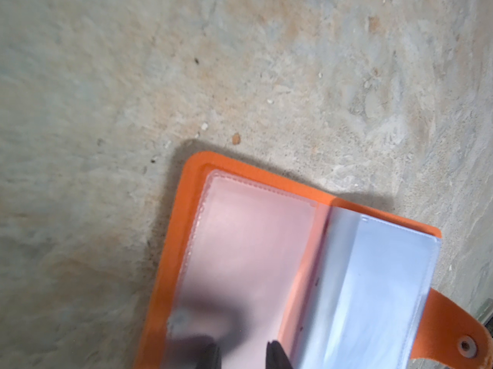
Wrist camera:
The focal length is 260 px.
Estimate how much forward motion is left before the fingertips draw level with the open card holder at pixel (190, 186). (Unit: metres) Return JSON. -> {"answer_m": 0.011}
